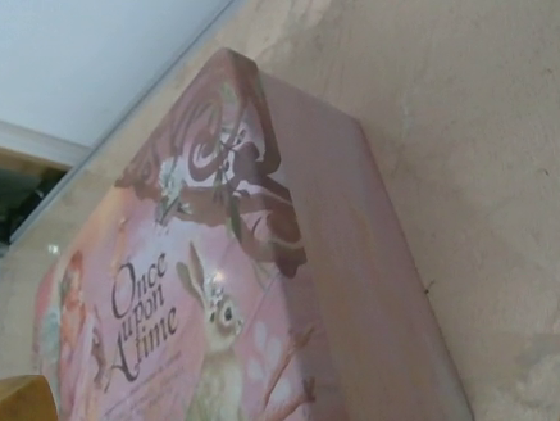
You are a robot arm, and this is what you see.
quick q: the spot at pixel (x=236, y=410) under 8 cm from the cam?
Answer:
no
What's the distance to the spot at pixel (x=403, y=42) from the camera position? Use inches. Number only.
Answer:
10.1
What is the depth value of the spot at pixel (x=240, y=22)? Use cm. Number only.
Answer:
39.6
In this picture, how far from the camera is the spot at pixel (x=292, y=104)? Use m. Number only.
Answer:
0.222
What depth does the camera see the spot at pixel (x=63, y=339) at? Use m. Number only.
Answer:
0.293
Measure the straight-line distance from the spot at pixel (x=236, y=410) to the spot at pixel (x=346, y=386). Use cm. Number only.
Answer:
3.6
